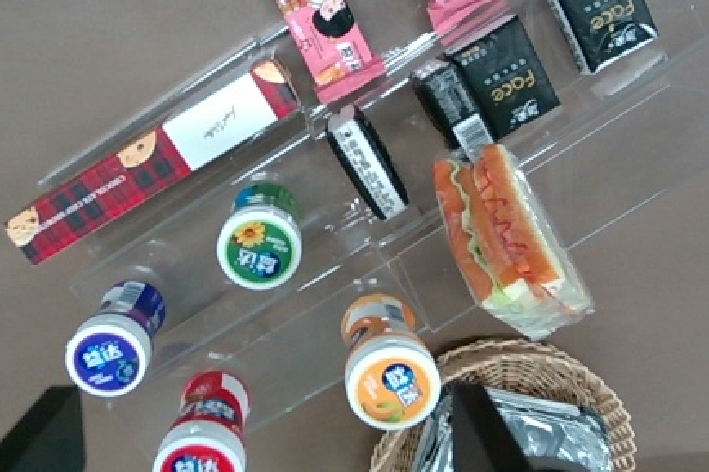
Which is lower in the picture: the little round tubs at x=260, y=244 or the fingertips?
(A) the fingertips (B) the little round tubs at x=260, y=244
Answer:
A
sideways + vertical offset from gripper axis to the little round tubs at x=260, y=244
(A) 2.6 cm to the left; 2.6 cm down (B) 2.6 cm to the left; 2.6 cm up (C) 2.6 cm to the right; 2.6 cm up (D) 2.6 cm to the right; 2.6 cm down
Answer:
A
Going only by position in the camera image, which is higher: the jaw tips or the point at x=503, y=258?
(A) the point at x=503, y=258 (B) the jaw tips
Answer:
A
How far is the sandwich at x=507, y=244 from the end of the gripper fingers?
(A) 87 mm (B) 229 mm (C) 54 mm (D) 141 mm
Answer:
B
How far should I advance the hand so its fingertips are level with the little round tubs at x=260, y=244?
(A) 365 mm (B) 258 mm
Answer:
B
